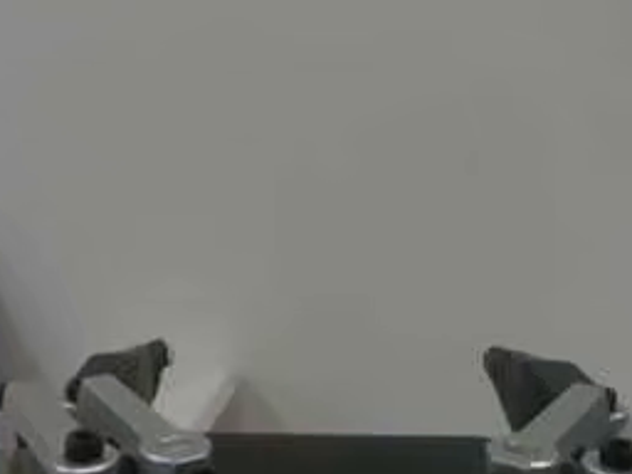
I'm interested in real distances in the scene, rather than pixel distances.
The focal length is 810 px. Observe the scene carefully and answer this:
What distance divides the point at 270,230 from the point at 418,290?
0.14 m

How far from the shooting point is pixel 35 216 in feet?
2.50

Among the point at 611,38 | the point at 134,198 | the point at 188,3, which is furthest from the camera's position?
the point at 134,198

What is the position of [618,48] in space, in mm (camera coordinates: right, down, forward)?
(236, -148, 628)

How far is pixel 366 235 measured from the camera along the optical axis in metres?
0.71

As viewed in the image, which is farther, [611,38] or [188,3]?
[188,3]

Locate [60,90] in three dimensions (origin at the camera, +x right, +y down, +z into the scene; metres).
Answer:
(-0.232, -0.134, 0.724)

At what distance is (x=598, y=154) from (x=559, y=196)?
4.6 centimetres

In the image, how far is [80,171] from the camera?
2.432 ft

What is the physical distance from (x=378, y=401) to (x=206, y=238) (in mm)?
212

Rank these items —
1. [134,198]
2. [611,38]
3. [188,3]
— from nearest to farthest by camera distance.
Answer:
1. [611,38]
2. [188,3]
3. [134,198]

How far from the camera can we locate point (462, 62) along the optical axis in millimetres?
653

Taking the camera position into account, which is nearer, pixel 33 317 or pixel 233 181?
pixel 233 181

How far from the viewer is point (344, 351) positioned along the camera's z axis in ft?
2.42

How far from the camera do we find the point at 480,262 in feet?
2.27

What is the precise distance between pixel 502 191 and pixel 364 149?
0.392 ft

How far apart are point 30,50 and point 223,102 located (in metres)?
0.19

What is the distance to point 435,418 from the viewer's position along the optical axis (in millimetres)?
735

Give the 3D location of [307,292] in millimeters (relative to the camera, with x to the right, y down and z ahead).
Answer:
(-8, 48, 730)

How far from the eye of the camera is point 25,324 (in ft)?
2.60

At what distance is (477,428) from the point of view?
73.0cm

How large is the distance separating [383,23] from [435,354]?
0.942 ft

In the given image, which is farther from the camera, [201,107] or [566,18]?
[201,107]
